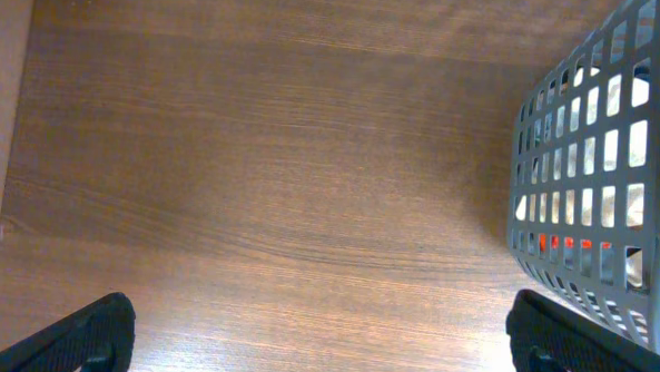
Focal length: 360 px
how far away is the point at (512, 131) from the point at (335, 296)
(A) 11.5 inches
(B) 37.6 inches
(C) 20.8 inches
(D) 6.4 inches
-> A
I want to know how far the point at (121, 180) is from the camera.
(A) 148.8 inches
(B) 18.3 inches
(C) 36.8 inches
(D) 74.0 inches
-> B
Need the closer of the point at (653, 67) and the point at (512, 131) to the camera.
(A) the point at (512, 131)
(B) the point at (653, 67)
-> B
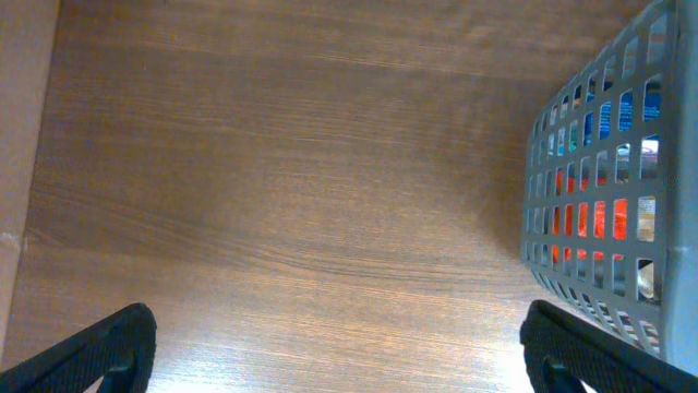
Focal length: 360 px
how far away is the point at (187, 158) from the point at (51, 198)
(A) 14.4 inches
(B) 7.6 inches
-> B
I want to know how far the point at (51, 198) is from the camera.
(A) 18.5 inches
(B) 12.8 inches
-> A
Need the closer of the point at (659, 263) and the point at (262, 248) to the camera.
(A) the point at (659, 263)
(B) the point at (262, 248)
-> A
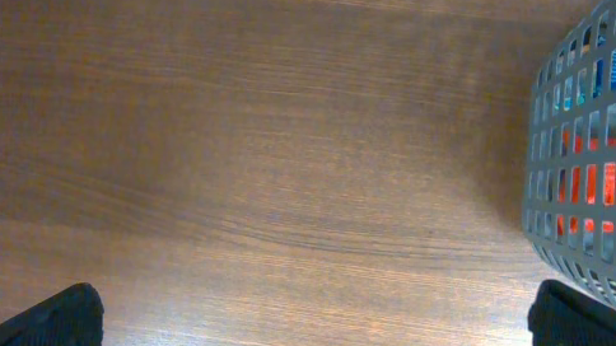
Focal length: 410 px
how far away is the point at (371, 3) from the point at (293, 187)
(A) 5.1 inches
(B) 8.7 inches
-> B
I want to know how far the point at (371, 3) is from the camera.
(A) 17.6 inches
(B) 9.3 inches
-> A
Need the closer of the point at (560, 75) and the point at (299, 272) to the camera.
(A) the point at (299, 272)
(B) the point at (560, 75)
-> B
